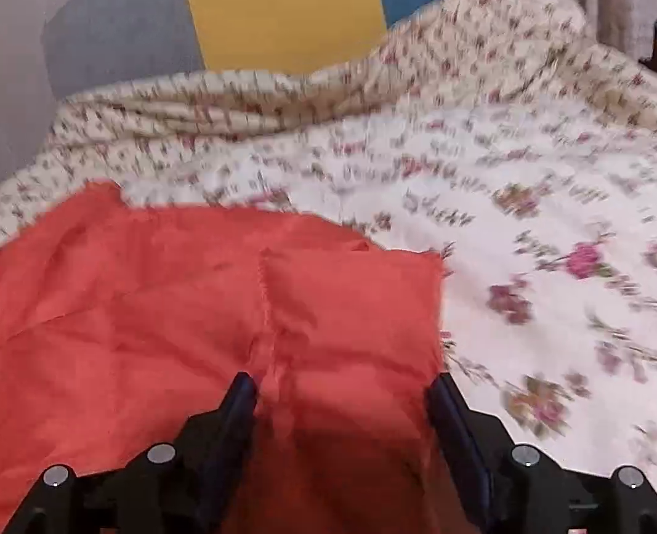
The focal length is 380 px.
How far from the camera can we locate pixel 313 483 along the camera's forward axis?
3.48 inches

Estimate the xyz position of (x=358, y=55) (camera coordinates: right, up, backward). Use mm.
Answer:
(57, 426, -675)

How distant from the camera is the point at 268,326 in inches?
4.84

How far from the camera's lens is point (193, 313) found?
0.123 meters

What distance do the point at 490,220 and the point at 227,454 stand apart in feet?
0.543

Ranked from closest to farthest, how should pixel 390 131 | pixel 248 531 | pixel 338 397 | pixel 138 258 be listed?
pixel 248 531 → pixel 338 397 → pixel 138 258 → pixel 390 131

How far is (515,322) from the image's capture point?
0.138 meters

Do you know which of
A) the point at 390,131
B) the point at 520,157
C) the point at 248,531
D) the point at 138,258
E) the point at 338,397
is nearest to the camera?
the point at 248,531

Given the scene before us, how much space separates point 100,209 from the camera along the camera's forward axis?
0.725 feet

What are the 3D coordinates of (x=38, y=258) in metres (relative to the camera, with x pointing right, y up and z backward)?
(-0.175, 0.008, -0.179)

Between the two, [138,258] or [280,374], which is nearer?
[280,374]

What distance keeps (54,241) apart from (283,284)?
0.550 feet

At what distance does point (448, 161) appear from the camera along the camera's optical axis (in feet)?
0.761

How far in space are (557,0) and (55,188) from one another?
1.078 metres

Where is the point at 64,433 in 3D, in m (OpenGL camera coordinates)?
(-0.087, -0.053, -0.092)

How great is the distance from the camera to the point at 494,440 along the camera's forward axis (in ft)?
0.244

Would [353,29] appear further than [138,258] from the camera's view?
Yes

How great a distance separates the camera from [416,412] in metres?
0.101

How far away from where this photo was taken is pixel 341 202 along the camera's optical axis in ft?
0.702

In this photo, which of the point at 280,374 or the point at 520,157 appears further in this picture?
the point at 520,157

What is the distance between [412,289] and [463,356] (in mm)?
35

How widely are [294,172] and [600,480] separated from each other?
35.7 cm

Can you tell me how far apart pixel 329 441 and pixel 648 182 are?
0.877 feet
